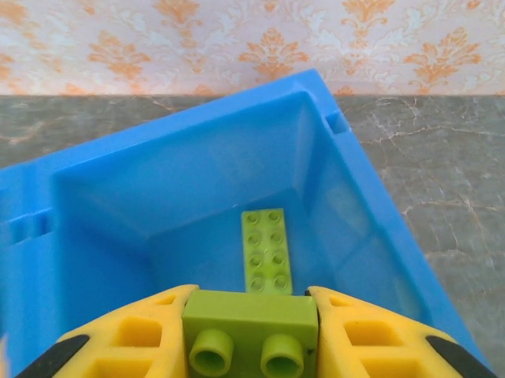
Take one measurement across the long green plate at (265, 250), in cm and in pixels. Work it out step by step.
Real span ≈ 3.2 cm
Opposite edges: (243, 254), (288, 251)
Span in pixels = √((288 − 243)² + (254 − 251)²) = 45 px
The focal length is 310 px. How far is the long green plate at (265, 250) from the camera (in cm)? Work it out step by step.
Distance from the camera = focal length × real span ÷ span in pixels = 310 × 3.2 ÷ 45 = 22.0 cm
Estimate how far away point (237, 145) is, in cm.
17.9
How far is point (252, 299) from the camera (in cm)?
7.5
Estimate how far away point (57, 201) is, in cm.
14.2
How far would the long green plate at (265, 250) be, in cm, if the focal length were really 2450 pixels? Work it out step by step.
Distance from the camera = focal length × real span ÷ span in pixels = 2450 × 3.2 ÷ 45 = 174.2 cm
